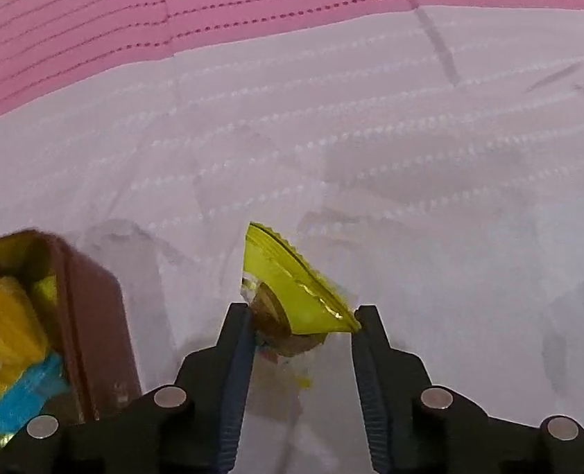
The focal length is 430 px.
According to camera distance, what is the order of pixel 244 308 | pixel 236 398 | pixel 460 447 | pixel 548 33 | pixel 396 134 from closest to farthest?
pixel 460 447
pixel 236 398
pixel 244 308
pixel 396 134
pixel 548 33

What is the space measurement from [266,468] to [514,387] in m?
0.103

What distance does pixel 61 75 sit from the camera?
21.2 centimetres

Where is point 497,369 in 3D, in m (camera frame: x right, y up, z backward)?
(0.082, -0.055, -0.153)

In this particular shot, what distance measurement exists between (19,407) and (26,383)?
0.034 ft

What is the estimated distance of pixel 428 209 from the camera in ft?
0.579

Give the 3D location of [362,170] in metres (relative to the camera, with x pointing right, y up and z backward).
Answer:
(0.031, 0.029, -0.184)

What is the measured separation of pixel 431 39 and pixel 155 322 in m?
0.199

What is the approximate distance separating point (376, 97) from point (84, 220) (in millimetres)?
150

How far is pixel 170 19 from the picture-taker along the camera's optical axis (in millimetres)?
222

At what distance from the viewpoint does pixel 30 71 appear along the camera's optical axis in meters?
0.217

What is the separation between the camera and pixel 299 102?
197 millimetres

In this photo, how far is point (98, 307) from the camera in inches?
5.64

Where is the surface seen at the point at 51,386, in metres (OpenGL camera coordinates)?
(-0.091, -0.059, -0.138)

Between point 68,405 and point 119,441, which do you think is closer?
point 119,441

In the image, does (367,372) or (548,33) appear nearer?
(367,372)

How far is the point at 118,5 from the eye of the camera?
229 millimetres

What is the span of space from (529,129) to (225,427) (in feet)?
0.635

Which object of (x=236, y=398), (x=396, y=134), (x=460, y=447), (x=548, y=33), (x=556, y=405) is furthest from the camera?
(x=548, y=33)

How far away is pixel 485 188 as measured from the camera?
7.00 inches

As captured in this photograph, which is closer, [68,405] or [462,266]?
[68,405]

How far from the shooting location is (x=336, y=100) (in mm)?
196
